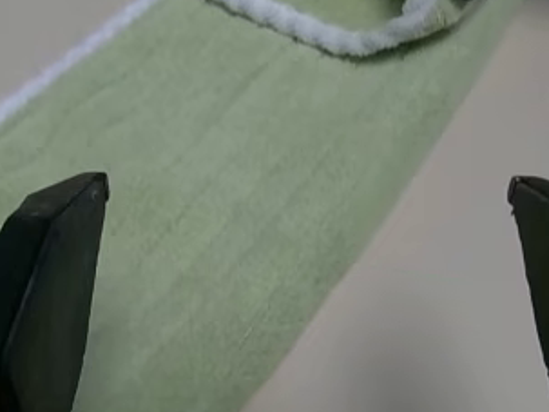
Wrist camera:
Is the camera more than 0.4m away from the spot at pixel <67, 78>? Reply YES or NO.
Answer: NO
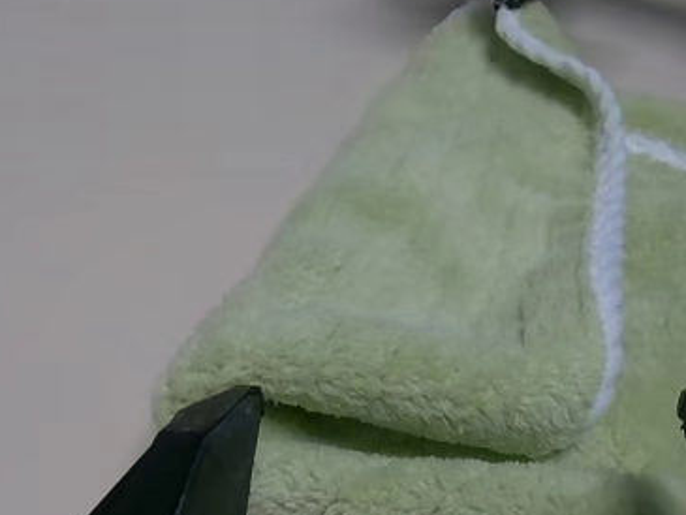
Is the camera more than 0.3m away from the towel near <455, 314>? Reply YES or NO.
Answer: NO
